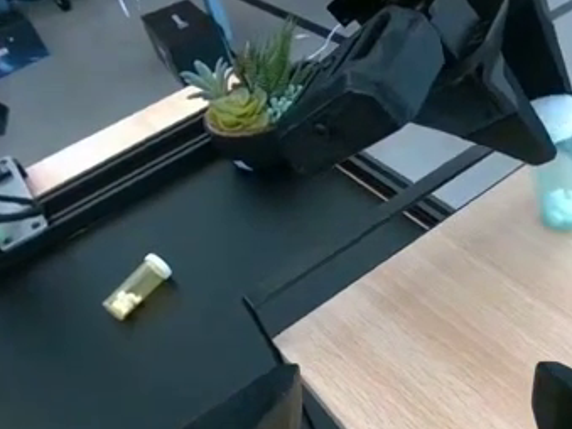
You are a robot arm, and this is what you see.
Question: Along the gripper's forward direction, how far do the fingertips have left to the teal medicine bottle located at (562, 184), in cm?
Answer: about 15.6 cm

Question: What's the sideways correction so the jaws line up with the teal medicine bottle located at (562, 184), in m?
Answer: right 0.081 m

